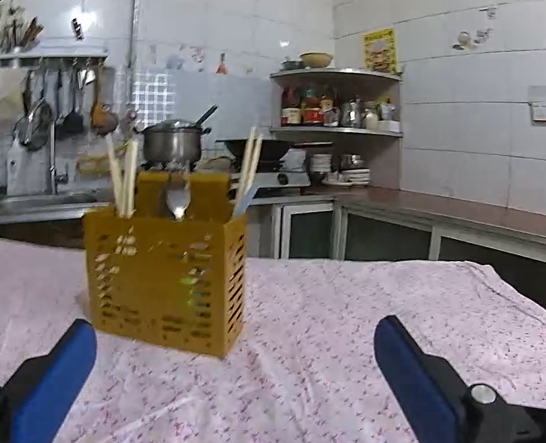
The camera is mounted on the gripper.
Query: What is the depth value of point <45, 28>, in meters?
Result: Roughly 1.24 metres from the viewpoint.
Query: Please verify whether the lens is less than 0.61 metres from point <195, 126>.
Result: nope
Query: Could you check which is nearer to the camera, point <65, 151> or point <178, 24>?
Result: Should be point <65, 151>.
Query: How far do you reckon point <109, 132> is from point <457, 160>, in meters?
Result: About 1.71 metres apart.
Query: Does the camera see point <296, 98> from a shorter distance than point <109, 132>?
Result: nope
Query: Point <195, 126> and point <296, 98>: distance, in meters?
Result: Straight line: 0.86 metres.
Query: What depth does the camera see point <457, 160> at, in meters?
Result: The camera is 1.64 metres from point <457, 160>.
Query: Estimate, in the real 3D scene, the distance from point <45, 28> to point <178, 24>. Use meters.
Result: Close to 0.69 metres.
